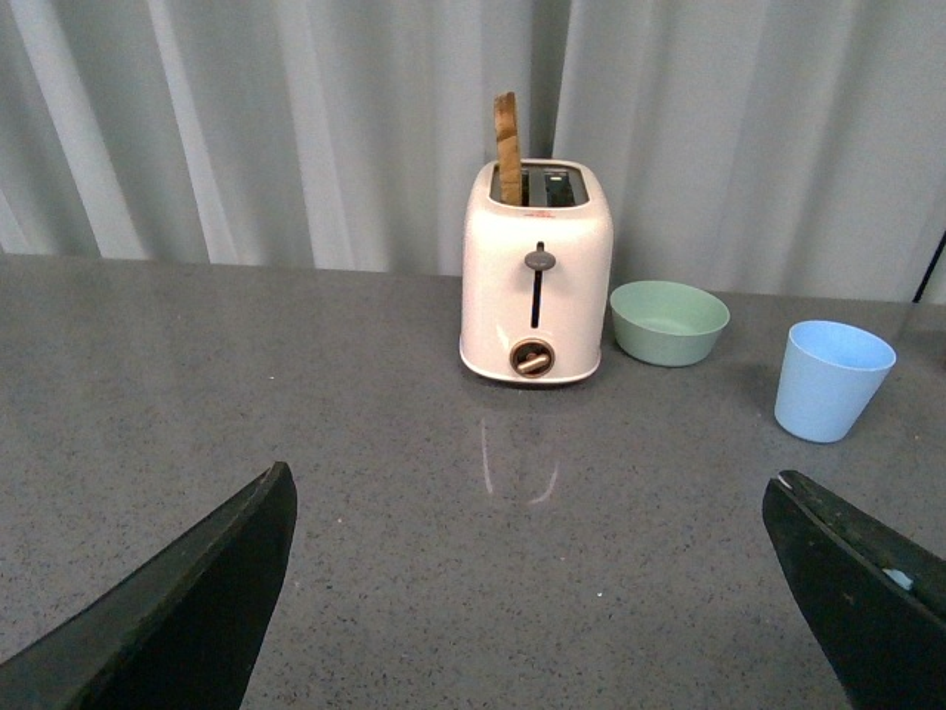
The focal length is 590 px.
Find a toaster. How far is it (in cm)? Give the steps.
Location: (537, 258)
Edges: (463, 267), (608, 276)
Span in pixels = √((608 - 463)² + (276 - 267)²) = 145 px
True span ≈ 12.3 cm
Depth = focal length · true span / span in pixels = 590 · 12.3 / 145 = 50.0 cm
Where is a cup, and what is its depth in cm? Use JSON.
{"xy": [843, 376], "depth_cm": 45.2}
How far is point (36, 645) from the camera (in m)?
0.06
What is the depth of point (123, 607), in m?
0.07
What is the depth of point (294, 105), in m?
0.68
